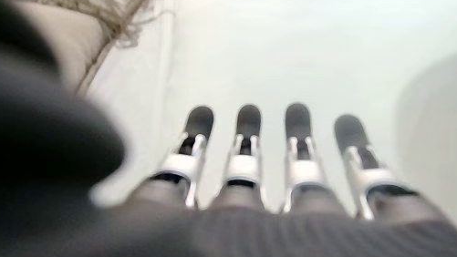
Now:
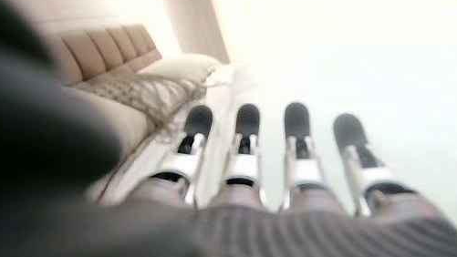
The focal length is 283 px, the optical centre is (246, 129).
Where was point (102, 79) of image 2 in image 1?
out of view
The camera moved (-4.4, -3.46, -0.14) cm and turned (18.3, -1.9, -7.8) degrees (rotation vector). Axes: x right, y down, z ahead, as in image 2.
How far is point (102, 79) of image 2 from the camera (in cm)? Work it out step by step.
Match in image 1: out of view, so can't triangulate
Depth by eye ≈ 132.4 cm
